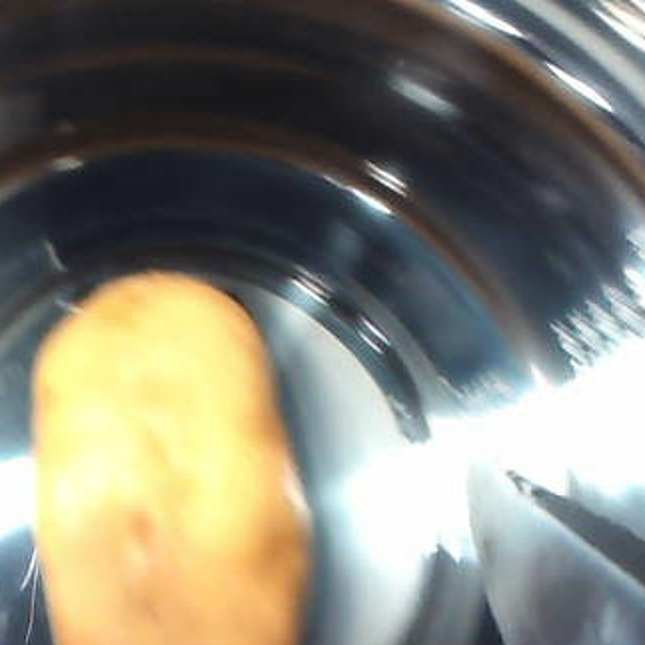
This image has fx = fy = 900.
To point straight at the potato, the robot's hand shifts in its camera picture down.
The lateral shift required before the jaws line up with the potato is 0.4cm left.
